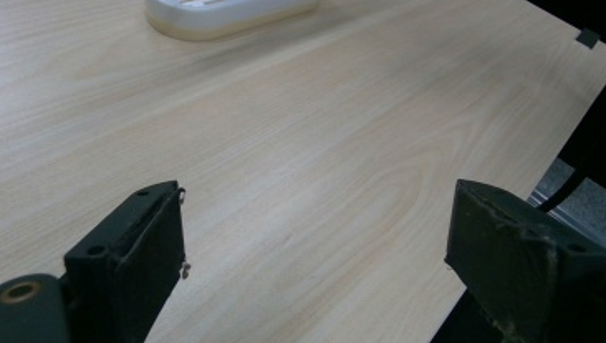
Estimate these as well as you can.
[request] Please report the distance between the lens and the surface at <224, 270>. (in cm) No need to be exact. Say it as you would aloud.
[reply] Sixteen centimetres.
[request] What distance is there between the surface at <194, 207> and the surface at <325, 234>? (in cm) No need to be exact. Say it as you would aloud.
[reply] Seven centimetres.
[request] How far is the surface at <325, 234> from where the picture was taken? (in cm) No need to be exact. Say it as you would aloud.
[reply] Nineteen centimetres.
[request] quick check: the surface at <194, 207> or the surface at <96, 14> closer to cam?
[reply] The surface at <194, 207>.
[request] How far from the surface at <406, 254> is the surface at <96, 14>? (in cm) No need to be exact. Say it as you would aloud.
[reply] Twenty-seven centimetres.
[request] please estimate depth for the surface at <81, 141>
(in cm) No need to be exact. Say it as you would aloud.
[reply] Nineteen centimetres.
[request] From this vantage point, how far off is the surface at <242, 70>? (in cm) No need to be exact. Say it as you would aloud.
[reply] Twenty-five centimetres.
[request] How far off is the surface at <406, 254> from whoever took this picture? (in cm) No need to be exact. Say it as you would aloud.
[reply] Nineteen centimetres.
